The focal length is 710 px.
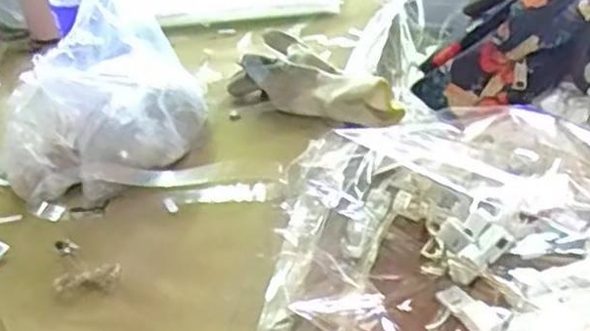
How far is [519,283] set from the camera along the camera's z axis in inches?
20.55

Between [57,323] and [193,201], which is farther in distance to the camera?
[193,201]

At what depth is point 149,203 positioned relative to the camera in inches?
24.51

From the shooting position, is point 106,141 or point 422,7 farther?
point 422,7

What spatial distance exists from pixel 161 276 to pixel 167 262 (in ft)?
0.063

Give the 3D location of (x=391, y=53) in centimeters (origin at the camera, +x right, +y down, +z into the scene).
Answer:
(11.3, -13.2, 84.8)

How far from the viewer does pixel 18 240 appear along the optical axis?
59.9cm

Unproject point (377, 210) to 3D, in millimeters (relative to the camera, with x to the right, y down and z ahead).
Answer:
(72, 39, 622)

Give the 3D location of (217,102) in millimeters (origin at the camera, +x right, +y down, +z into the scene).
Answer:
(-86, -70, 785)

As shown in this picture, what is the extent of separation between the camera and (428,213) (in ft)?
1.961

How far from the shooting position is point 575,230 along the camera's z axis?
54.9 centimetres

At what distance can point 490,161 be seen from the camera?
0.615 metres

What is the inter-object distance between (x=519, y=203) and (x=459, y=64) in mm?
132

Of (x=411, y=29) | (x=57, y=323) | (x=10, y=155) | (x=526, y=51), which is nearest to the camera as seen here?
(x=57, y=323)

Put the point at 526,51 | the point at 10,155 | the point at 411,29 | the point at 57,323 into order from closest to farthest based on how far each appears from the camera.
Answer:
1. the point at 57,323
2. the point at 526,51
3. the point at 10,155
4. the point at 411,29

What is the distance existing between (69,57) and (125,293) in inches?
7.87

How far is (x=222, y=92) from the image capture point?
795 millimetres

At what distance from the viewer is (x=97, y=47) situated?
620 mm

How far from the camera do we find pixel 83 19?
580 millimetres

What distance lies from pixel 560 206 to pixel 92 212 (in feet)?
1.290

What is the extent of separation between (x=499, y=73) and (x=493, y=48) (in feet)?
0.169

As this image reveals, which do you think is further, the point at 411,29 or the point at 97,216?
the point at 411,29

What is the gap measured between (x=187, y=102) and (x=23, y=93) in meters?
0.153
